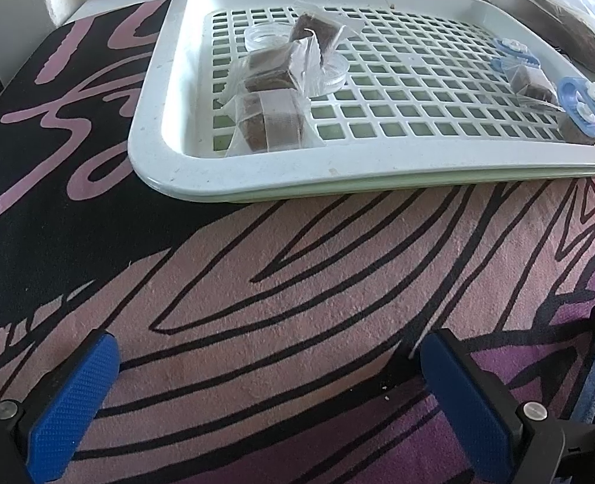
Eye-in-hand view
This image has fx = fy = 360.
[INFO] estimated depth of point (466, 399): 0.079 metres.
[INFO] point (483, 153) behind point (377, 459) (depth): 0.024 metres.
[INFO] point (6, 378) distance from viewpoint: 0.093 metres.
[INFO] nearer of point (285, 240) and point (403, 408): Point (403, 408).
